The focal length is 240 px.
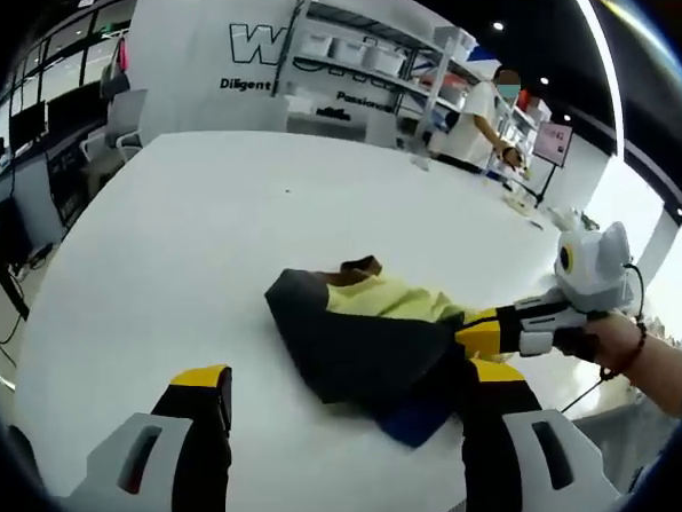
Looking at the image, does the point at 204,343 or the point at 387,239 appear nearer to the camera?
the point at 204,343

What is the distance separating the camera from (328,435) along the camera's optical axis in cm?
17.6

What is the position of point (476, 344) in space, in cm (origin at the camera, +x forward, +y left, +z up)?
(19.0, -12.6, -8.2)

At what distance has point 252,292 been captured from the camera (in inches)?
11.10

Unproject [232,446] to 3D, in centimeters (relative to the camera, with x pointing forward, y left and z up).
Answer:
(14.5, 9.3, -16.2)

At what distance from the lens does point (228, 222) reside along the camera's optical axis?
374 millimetres

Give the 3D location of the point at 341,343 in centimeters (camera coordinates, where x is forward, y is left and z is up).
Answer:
(19.8, 0.0, -7.4)

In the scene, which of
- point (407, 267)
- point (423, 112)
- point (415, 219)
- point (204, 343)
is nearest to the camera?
point (204, 343)

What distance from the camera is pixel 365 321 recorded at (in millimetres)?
208

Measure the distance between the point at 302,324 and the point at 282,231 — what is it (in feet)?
0.706

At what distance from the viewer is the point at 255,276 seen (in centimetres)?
30.2

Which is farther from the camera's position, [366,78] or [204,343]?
[366,78]

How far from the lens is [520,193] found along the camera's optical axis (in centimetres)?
153.1

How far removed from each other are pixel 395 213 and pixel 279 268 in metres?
0.330

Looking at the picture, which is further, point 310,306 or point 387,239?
point 387,239

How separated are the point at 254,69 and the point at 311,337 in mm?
2677

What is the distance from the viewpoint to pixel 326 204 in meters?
0.498

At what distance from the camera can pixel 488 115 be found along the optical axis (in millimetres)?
1145

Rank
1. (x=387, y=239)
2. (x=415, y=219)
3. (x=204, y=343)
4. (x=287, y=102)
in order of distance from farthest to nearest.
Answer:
(x=287, y=102), (x=415, y=219), (x=387, y=239), (x=204, y=343)

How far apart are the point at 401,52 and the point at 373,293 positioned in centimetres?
325.4

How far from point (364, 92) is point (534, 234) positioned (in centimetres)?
248.9

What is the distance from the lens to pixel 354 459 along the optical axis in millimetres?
160

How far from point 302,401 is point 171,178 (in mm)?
546
